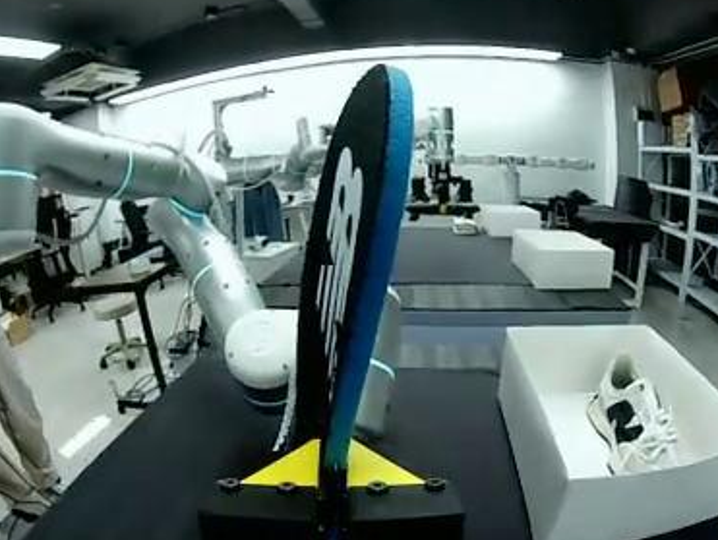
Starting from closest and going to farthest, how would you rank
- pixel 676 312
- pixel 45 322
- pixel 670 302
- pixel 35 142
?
pixel 35 142 < pixel 676 312 < pixel 670 302 < pixel 45 322

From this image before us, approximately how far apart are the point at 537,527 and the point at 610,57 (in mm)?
5195

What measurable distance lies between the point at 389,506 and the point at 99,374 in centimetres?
293.3

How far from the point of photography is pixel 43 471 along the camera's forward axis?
1.153 m

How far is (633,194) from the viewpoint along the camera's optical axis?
11.563 feet

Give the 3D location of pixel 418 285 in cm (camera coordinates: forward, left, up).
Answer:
(141.4, -21.0, -5.3)

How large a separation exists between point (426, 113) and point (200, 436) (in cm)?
135.8

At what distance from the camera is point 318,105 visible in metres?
4.479

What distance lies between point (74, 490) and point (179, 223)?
0.490 metres

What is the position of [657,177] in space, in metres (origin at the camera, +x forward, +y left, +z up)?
(3.747, -3.501, 1.133)

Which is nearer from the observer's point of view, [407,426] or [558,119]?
[407,426]

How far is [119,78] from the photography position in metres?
3.886

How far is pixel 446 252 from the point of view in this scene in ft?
6.083

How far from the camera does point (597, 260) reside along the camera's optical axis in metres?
1.255

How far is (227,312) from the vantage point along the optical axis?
56.5cm

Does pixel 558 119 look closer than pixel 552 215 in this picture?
No

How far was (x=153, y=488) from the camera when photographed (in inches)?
19.04

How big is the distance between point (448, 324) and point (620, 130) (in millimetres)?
4284

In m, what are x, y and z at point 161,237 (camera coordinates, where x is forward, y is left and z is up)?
(0.678, 0.358, 0.064)

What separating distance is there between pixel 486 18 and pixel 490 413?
15.433 feet

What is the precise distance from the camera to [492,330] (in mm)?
1043

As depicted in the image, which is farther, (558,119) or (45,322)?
(558,119)

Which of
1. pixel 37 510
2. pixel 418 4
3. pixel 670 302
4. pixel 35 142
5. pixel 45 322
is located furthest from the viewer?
pixel 418 4
